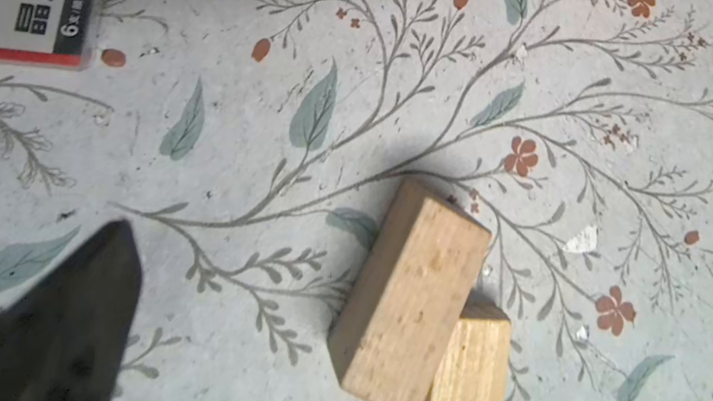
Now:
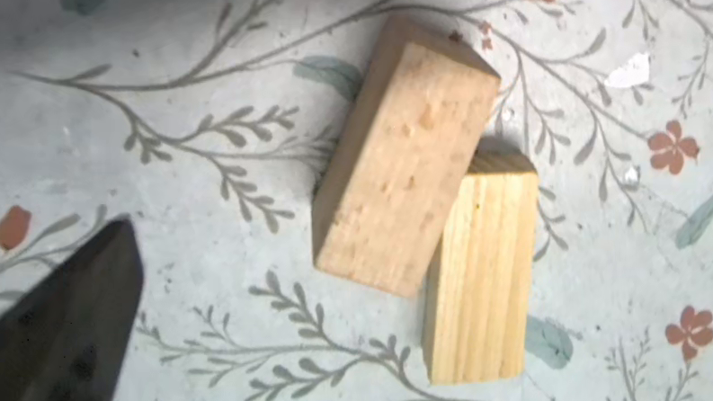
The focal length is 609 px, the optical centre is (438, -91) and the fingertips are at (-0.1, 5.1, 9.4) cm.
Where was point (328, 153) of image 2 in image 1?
[345, 294]
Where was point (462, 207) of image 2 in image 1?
[452, 347]
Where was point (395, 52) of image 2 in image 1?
[415, 205]
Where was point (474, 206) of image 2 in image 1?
[460, 348]
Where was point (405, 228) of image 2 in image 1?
[413, 357]
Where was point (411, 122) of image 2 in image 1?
[424, 264]
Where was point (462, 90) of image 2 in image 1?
[463, 240]
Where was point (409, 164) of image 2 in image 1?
[420, 300]
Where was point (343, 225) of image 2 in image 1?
[367, 350]
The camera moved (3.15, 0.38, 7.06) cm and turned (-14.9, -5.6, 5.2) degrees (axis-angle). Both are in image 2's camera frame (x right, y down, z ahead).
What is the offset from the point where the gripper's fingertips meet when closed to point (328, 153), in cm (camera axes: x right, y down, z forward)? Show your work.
Match in image 1: (345, 294)
Lens distortion: small
Corrected for the turn = (345, 294) rotated by (14.9, 5.6, -5.2) degrees = (437, 101)
Disparity in x = 437 − 328 = 109 px
Pixels from centre = 437 − 438 = -1 px
Depth = (focal length × move right − pixels from centre × move ahead) ÷ disparity = (609 × 3.15 − (-1) × 7.06) ÷ 109 = (1918.35 − (-7.06)) ÷ 109 = 1925.41 ÷ 109 = 17.7 cm
Right of the camera ≈ -3.2 cm
Down from the camera ≈ 6.6 cm
Offset = (right, down, depth) − fingertips = (-3.2, 6.6, 17.7) − (-0.1, 5.1, 9.4) = (-3.1, 1.5, 8.3) cm
Between the fingers? no
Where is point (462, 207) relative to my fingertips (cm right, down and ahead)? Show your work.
Match in image 1: (452, 347)
Lens distortion: small
Corrected for the turn = (452, 347) rotated by (14.9, 5.6, -5.2) degrees = (535, 138)
Disparity in x = 535 − 462 = 73 px
Pixels from centre = 535 − 438 = 97 px
Depth = (focal length × move right − pixels from centre × move ahead) ÷ disparity = (609 × 3.15 − 97 × 7.06) ÷ 73 = (1918.35 − 684.82) ÷ 73 = 1233.53 ÷ 73 = 16.9 cm
Right of the camera ≈ 0.7 cm
Down from the camera ≈ 7.8 cm
Offset = (right, down, depth) − fingertips = (0.7, 7.8, 16.9) − (-0.1, 5.1, 9.4) = (0.8, 2.7, 7.5) cm
Between the fingers? no
